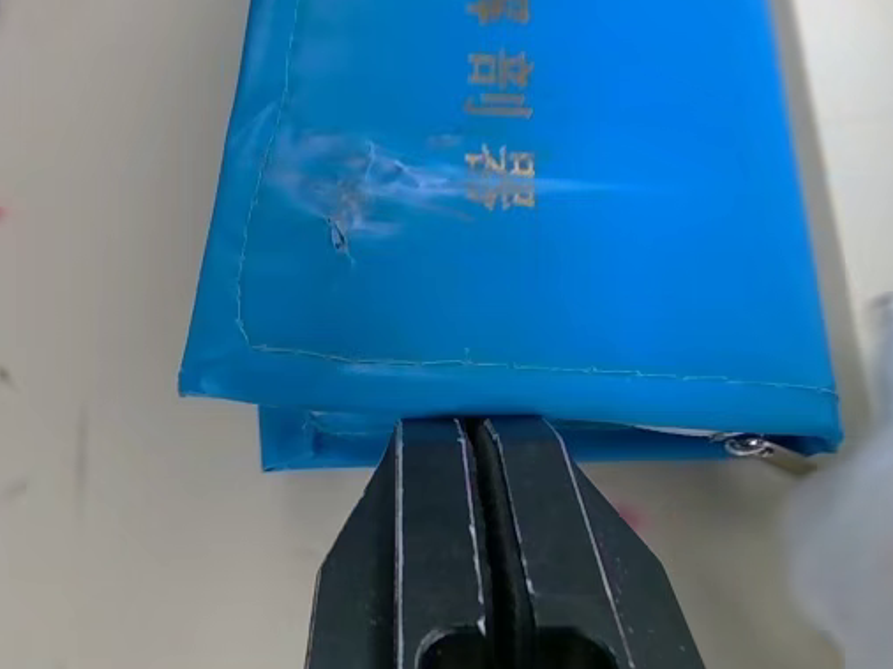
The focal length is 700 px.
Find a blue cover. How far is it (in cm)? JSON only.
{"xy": [509, 195], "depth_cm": 10.5}
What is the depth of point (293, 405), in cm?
9.2
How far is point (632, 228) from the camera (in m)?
0.10
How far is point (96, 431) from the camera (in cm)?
11.7
